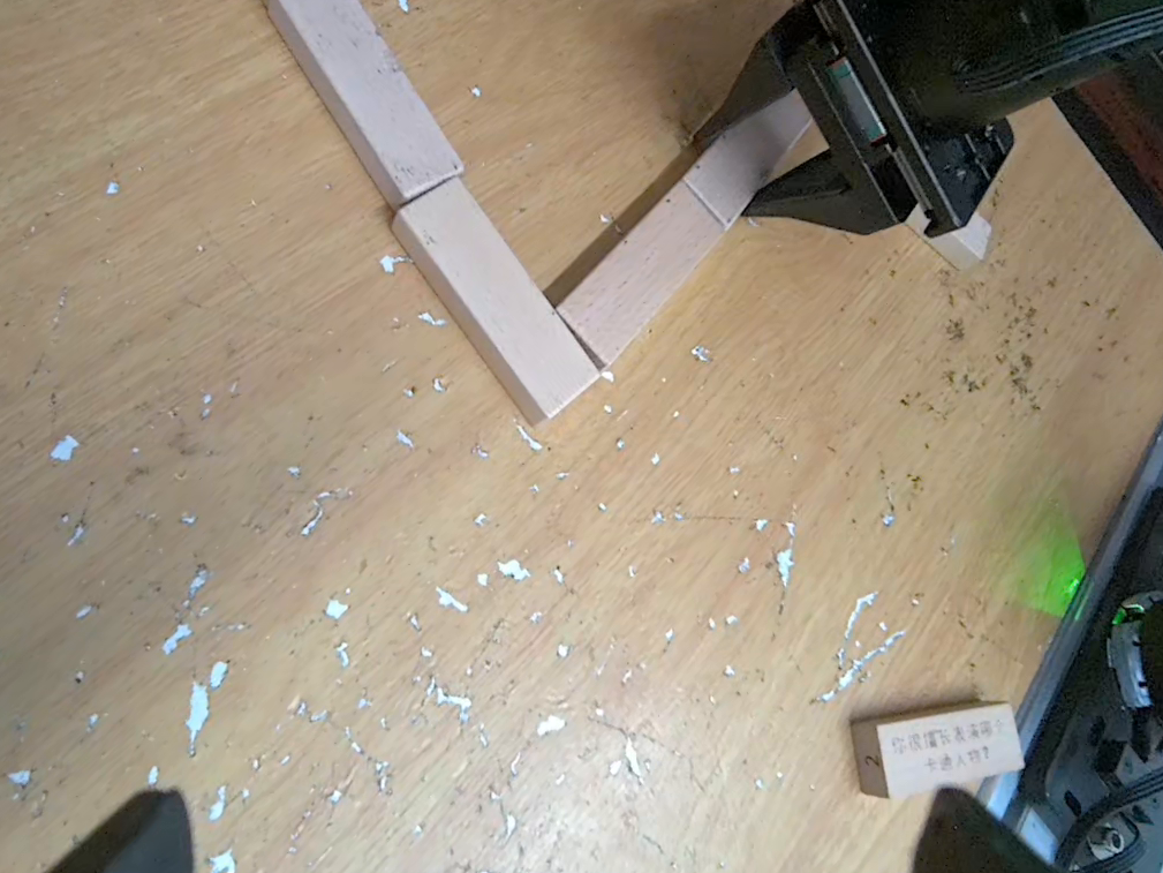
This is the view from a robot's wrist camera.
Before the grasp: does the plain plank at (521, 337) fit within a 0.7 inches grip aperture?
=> No
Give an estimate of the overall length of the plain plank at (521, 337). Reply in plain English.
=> 3.5 inches end to end.
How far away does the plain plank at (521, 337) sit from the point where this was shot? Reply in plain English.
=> Estimated at 11.2 inches.
